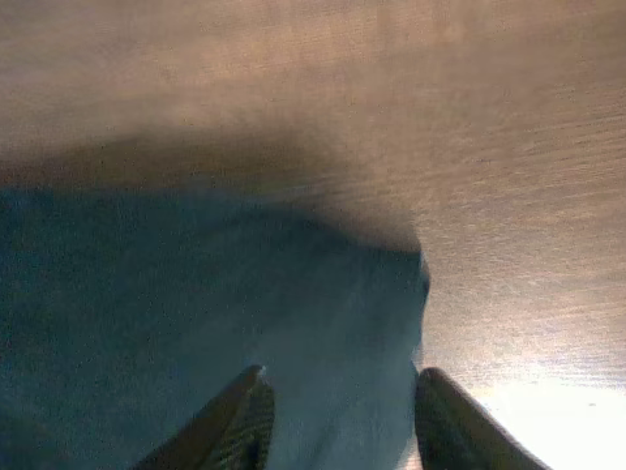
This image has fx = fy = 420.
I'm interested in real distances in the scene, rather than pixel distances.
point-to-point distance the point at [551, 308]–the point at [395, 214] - 0.13 m
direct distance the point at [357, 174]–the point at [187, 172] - 0.13 m
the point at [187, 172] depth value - 0.32 m
